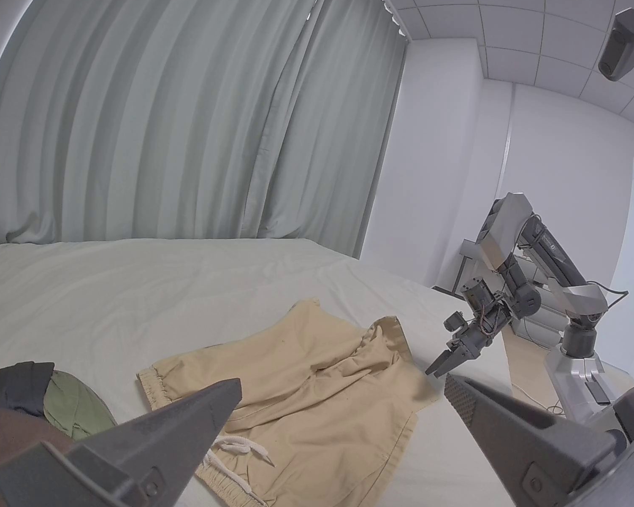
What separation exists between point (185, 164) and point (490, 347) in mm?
1530

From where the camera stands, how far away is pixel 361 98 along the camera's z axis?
1.68 metres

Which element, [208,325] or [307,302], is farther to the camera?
[307,302]

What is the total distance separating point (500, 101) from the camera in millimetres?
1770

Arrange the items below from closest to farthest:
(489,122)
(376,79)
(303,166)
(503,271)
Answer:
(503,271) < (303,166) < (376,79) < (489,122)

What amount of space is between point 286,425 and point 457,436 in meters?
0.29

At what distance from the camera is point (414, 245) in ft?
6.89

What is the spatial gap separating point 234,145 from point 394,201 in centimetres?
162.2

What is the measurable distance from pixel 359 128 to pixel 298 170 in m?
0.80

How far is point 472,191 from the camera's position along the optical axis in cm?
212.3

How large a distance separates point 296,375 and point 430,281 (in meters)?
2.31

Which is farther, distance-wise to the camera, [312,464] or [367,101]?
[367,101]

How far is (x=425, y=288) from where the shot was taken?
1097mm

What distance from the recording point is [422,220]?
2044 millimetres

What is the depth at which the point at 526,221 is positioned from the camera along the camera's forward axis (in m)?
0.29

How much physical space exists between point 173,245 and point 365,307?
88.9 centimetres

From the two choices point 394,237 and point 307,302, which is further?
point 394,237

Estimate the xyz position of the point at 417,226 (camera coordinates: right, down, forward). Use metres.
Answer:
(1.006, -0.282, 2.076)

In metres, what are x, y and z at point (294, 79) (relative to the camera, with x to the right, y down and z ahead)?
(-0.158, -1.080, 1.174)

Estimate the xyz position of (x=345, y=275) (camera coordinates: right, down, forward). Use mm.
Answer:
(136, 105, 1029)

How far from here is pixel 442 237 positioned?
81.46 inches

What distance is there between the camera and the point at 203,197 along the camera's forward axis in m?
1.13

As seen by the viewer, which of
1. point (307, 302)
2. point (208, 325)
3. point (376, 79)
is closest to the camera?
point (208, 325)
